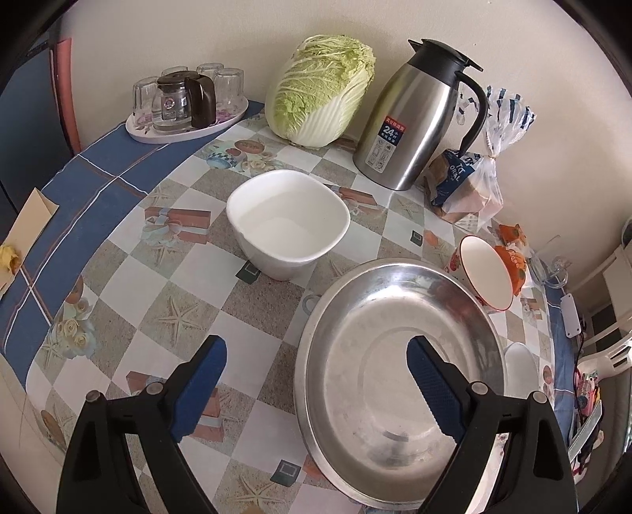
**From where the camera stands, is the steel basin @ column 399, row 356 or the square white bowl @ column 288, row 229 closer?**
The steel basin

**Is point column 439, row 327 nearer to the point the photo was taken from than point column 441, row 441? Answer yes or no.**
No

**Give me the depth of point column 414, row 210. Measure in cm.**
37 cm

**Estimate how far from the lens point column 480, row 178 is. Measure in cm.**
30 cm

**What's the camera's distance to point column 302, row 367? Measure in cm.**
15 cm

